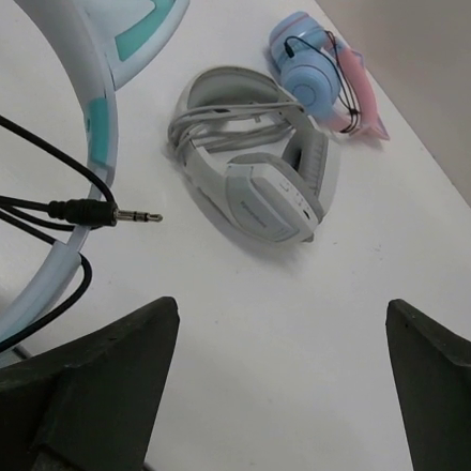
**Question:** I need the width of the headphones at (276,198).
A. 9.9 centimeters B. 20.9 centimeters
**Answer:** B

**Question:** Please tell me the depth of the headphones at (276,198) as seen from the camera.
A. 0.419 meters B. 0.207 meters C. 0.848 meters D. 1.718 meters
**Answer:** A

